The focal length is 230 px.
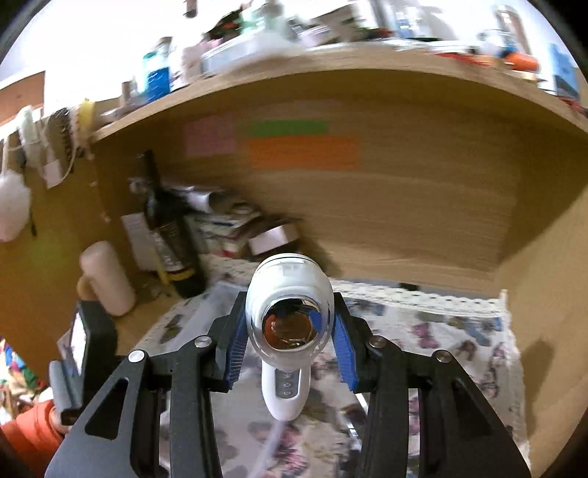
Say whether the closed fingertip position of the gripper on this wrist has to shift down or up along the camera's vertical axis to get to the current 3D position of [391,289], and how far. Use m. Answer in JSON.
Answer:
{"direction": "down", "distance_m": 0.040}

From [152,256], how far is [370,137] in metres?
0.488

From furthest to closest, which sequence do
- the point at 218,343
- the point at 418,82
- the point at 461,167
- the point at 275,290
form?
the point at 461,167 → the point at 418,82 → the point at 275,290 → the point at 218,343

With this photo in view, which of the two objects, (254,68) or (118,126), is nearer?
(254,68)

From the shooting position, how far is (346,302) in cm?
35.6

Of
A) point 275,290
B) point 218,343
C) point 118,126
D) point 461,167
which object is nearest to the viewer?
point 218,343

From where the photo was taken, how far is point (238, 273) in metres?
0.419

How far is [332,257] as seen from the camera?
0.458 metres

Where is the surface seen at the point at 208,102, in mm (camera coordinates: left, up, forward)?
(96, 170, 222)

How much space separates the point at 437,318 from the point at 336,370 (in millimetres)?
194

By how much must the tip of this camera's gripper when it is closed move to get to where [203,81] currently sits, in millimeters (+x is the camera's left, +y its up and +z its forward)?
(77, 183, 26)

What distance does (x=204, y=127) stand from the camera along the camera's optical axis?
0.417 meters

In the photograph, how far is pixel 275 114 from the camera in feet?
1.159

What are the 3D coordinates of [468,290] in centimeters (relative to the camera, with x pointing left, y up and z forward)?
(-37.4, -9.6, 35.5)

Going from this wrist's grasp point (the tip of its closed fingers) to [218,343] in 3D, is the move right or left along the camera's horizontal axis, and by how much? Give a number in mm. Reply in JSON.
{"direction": "left", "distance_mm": 26}

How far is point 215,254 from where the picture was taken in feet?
1.387

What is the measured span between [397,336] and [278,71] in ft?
1.176

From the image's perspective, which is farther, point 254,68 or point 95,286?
point 95,286

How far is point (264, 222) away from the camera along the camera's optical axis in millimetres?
403

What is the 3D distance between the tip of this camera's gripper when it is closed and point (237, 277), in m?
0.307

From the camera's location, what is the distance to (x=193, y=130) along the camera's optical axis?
0.431 m

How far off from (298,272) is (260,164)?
0.362 meters

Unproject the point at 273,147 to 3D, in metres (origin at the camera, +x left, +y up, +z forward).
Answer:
(0.026, 0.177, 0.389)

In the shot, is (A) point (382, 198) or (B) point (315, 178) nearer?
(A) point (382, 198)

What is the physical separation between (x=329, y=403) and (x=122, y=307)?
42.2 centimetres

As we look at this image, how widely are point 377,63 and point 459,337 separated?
1.231 feet

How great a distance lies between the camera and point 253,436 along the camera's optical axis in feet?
0.629
